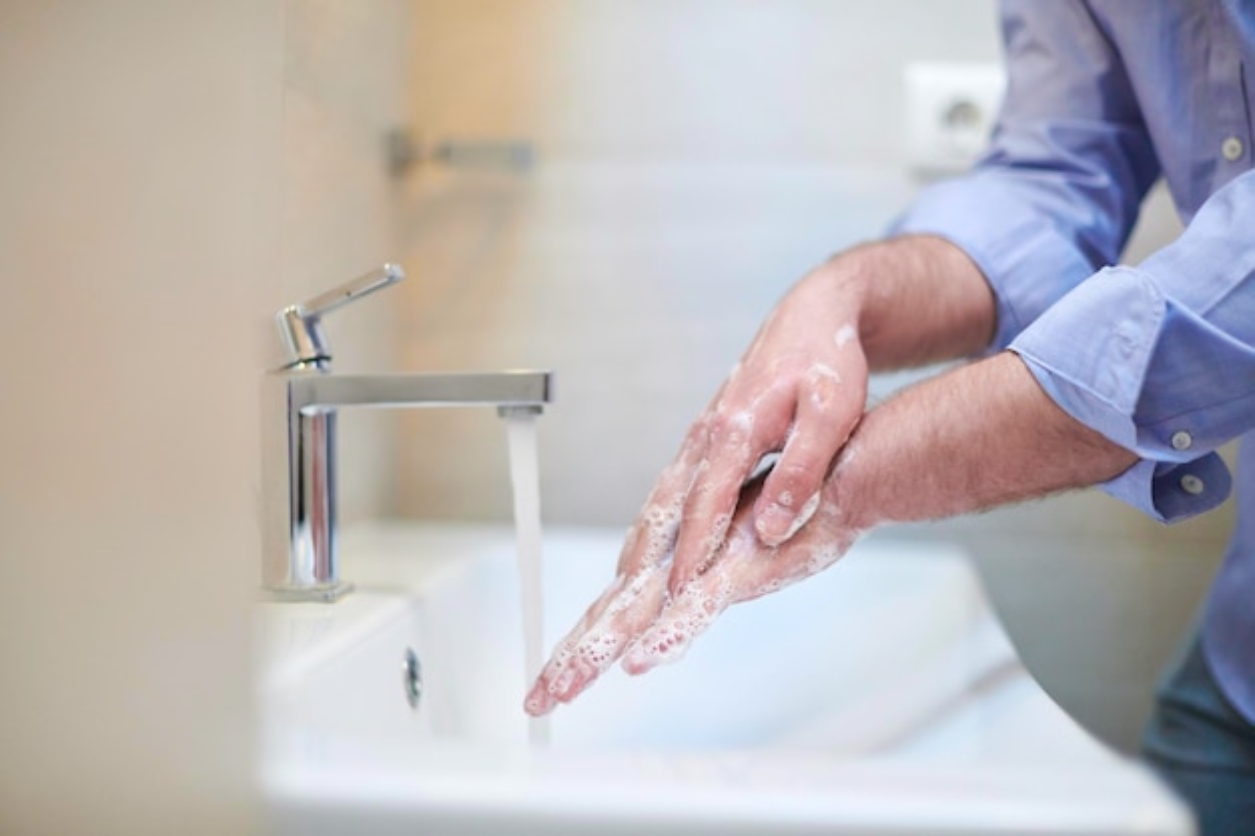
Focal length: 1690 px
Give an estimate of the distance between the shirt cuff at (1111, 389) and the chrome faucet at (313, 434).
Estimated: 0.397 metres.
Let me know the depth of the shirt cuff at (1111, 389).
It's roughly 0.775 metres from the lens.
